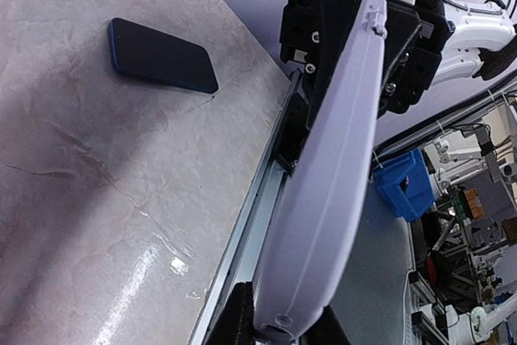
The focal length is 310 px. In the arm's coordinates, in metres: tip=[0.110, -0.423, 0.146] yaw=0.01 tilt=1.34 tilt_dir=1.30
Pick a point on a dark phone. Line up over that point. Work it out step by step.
Dark phone: pixel (162, 55)
Going straight down, the gripper lands at: (112, 316)
Offset right in the picture ~ -0.032 m (measured in the arm's xy plane; from this camera angle, the point appears right of the landing spot)
Offset up in the picture ~ 0.253 m
Picture right, in the arm's axes = (cos(yaw), sin(yaw)) = (cos(0.01), sin(0.01)) = (1.000, 0.010)
Picture up, in the arm's axes = (-sin(yaw), cos(yaw)) = (-0.010, 1.000)
Move = offset right * picture right + offset up * picture up = -0.032 * (1.000, 0.010) + 0.253 * (-0.010, 1.000) = (-0.035, 0.253) m
Target = tip + move = (0.110, -0.423) + (-0.035, 0.253) = (0.075, -0.170) m
Length of the move = sqrt((-0.035)**2 + 0.253**2) = 0.255 m
Lined up to begin with (within 0.02 m)? 0.255 >= 0.02, so no
